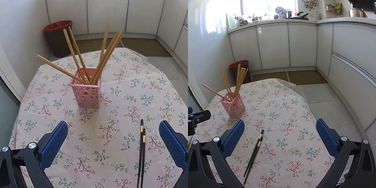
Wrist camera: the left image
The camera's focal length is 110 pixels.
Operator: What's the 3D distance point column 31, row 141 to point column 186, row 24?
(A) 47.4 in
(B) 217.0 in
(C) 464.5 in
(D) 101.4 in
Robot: A
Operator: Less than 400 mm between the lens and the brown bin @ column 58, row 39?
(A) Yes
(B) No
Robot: B
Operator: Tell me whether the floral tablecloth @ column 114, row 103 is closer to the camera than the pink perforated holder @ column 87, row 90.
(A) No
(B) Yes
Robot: A
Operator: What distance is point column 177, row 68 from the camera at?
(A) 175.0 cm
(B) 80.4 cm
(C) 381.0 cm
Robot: B
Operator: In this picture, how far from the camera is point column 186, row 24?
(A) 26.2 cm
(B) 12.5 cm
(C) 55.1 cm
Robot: C
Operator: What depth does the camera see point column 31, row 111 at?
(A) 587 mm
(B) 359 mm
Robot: B
